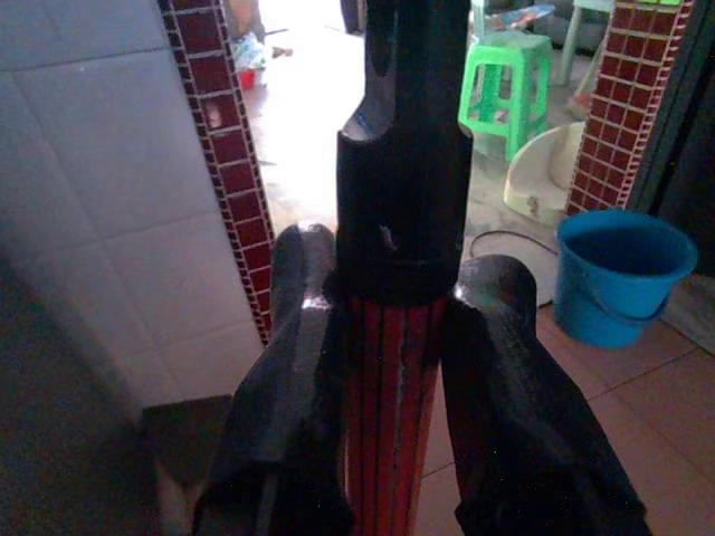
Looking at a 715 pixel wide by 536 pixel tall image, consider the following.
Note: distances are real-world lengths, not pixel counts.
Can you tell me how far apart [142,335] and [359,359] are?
0.80 meters

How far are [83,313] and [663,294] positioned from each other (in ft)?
3.57

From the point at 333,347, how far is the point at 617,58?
4.035 feet

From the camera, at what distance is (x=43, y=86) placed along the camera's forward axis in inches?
21.74

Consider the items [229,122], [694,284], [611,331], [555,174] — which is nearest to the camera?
[229,122]

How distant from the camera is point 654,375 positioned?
985 mm

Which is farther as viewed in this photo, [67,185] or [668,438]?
[668,438]

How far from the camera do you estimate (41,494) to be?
49.3 cm

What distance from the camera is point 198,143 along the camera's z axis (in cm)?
64.9

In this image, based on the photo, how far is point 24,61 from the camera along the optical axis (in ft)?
1.75

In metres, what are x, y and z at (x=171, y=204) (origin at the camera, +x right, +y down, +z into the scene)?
(-0.285, -0.089, 0.684)

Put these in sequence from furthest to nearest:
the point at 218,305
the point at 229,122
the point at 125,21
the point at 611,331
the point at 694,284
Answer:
the point at 694,284
the point at 611,331
the point at 218,305
the point at 229,122
the point at 125,21

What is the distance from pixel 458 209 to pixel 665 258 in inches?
45.83

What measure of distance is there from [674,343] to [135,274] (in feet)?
3.76

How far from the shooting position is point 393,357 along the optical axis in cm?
8.6

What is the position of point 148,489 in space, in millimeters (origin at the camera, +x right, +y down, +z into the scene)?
(-366, 389, 779)

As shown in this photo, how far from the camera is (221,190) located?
2.272ft

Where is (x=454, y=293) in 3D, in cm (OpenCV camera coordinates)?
(1.7, 0.5, 8.2)

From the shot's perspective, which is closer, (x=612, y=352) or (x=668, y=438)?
(x=668, y=438)

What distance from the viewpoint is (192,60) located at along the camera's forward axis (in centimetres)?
58.7

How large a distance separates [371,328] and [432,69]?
0.04 metres

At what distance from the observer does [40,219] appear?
0.63 metres
